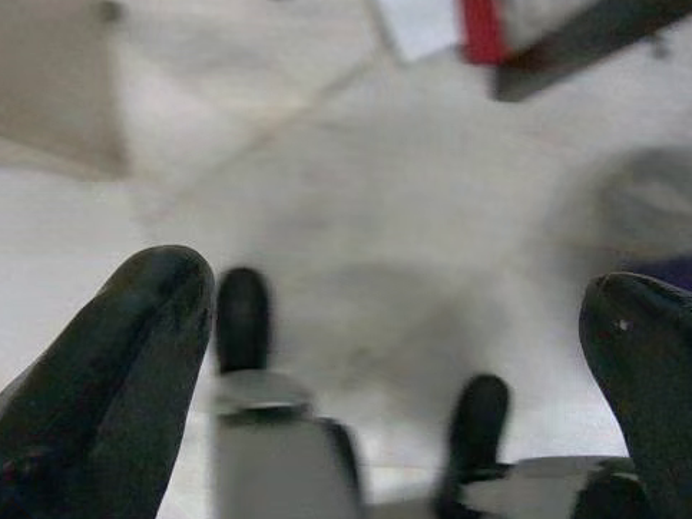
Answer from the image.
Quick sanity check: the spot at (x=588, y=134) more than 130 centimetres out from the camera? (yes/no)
No
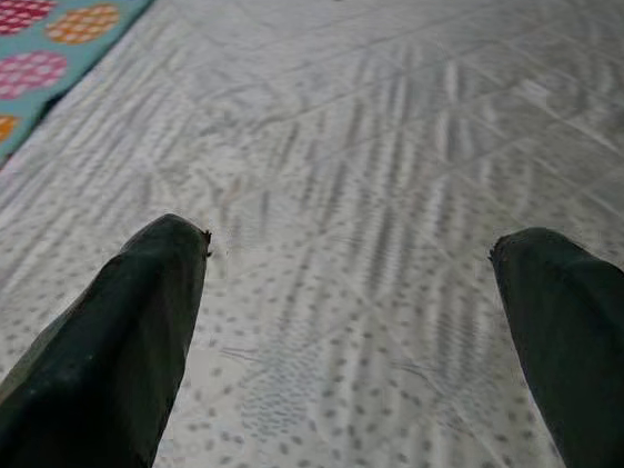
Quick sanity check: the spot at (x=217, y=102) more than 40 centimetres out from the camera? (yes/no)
Yes
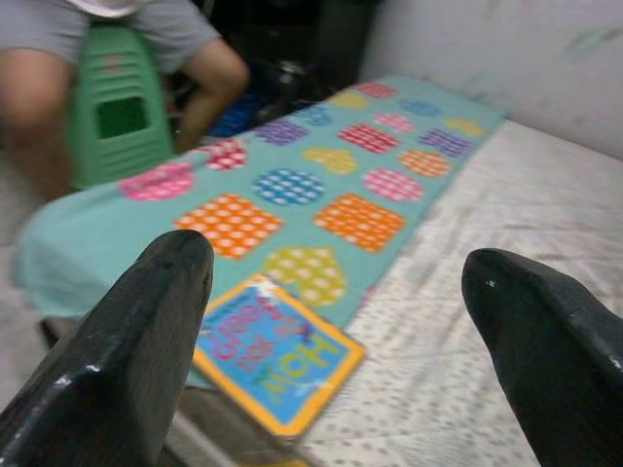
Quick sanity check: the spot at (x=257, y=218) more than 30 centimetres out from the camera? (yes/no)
Yes
